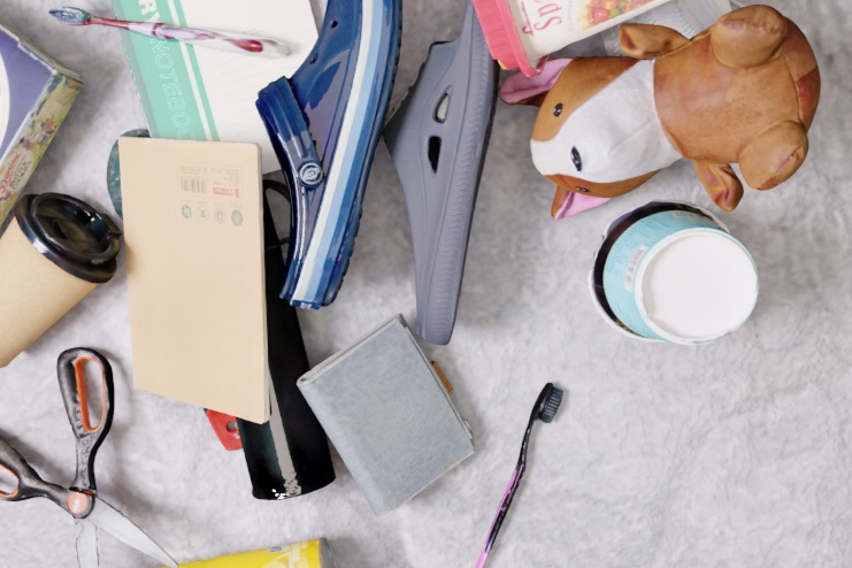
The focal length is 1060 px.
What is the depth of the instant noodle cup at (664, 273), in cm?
74.8
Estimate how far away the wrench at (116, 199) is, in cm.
85.7
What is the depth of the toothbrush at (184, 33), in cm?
80.3
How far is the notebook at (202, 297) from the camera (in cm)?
80.6
